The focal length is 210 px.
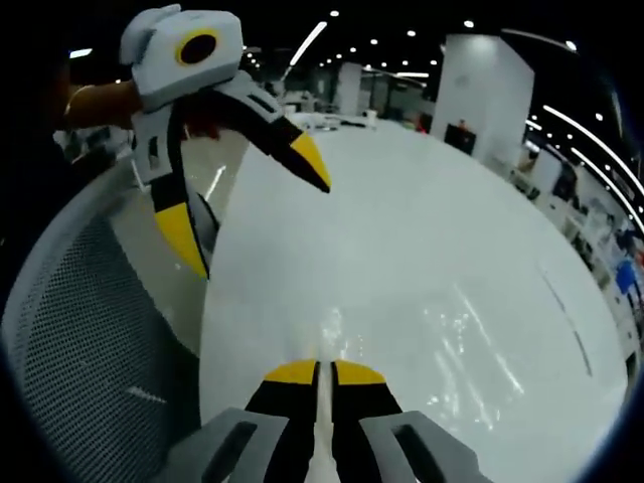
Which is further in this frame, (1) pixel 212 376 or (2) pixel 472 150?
(2) pixel 472 150

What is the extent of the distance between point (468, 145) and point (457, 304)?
7.785ft

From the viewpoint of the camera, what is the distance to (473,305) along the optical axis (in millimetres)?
209

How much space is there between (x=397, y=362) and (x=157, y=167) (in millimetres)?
239

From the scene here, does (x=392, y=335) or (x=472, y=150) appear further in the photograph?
(x=472, y=150)

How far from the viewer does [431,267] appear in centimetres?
25.1

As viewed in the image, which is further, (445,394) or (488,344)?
(488,344)

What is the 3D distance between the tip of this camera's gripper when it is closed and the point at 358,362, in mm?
54

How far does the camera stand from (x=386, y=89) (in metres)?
3.670

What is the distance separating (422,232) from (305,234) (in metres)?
0.178

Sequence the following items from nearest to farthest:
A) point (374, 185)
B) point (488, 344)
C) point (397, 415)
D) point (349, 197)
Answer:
1. point (397, 415)
2. point (488, 344)
3. point (349, 197)
4. point (374, 185)

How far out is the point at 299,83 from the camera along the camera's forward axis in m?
3.701

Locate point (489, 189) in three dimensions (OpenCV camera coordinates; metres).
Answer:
(0.573, -0.227, 0.542)

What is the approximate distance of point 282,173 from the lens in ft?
1.361

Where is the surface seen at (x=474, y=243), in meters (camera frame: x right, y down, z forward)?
(0.261, -0.021, 0.301)

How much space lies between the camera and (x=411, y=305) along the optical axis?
0.684 feet

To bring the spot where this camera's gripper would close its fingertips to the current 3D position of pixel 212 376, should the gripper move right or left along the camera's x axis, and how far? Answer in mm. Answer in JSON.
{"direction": "left", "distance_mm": 104}

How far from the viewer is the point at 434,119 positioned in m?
2.178

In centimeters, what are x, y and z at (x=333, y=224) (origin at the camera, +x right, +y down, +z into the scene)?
(1.4, -4.3, 29.6)

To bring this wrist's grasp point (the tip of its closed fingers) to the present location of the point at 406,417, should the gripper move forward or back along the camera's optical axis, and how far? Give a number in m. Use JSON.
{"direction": "back", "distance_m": 0.078}

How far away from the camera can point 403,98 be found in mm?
3629

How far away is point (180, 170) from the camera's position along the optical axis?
0.109m

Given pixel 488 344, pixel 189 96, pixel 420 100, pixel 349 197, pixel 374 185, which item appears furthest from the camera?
pixel 420 100

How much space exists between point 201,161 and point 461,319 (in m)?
3.618

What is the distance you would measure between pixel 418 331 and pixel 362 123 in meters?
1.184

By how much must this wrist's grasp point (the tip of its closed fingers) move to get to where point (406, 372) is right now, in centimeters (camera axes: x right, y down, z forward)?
(6.1, 4.7, 2.8)

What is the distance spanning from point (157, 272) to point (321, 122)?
1.627 m
